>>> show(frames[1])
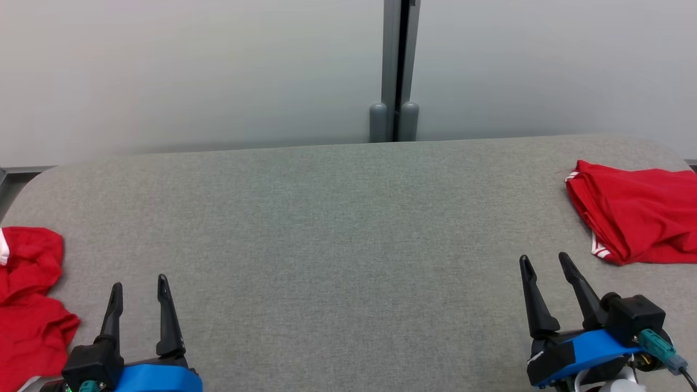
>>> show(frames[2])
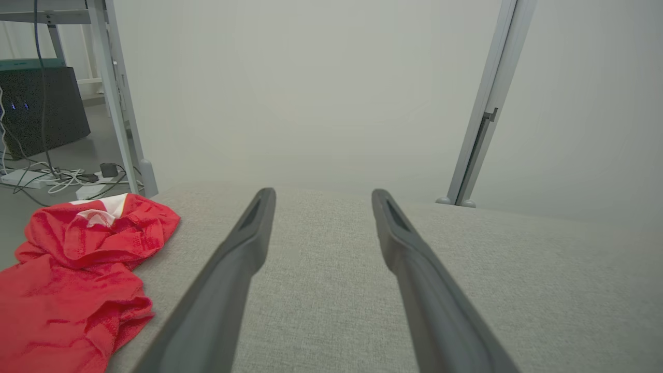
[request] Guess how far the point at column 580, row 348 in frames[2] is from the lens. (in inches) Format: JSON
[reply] {"result_in": 8.1}
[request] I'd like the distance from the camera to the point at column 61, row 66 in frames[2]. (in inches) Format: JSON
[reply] {"result_in": 57.4}
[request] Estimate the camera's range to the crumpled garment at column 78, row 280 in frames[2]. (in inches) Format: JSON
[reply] {"result_in": 9.1}
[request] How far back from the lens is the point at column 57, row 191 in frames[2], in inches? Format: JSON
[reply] {"result_in": 40.8}
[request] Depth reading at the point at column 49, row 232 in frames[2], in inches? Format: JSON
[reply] {"result_in": 10.1}
